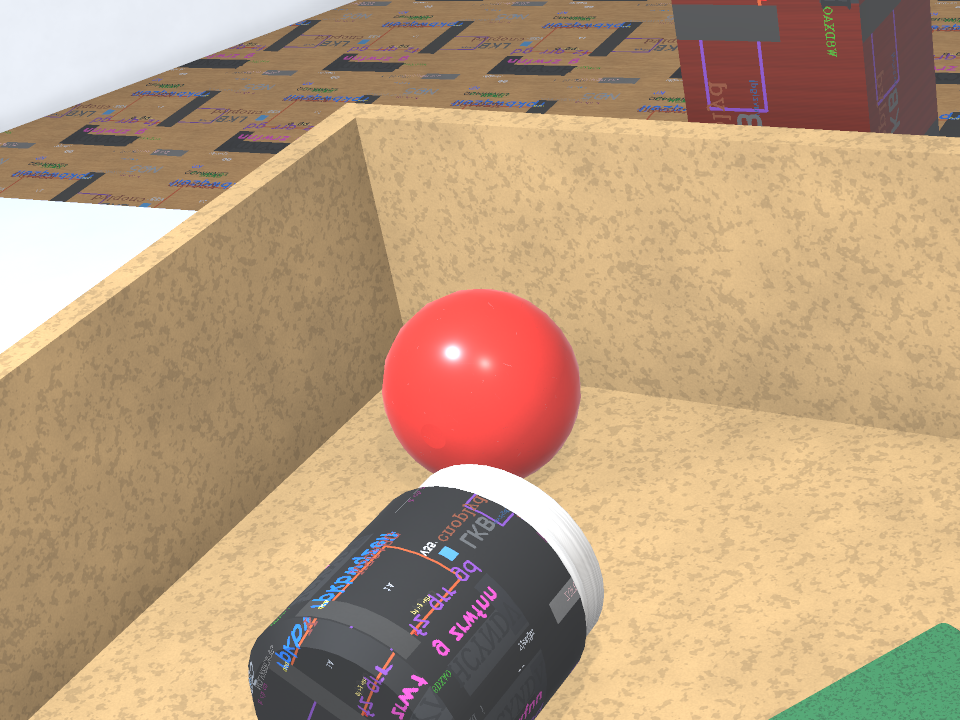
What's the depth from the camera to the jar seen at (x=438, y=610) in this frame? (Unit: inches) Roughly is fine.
22 inches
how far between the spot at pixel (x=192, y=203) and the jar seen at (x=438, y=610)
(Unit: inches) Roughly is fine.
94 inches
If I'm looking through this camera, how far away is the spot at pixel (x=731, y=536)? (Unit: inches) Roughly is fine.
27 inches
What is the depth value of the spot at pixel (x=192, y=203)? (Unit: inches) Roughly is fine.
113 inches
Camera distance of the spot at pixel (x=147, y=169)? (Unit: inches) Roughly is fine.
119 inches
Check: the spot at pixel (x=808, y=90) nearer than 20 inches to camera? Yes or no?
no
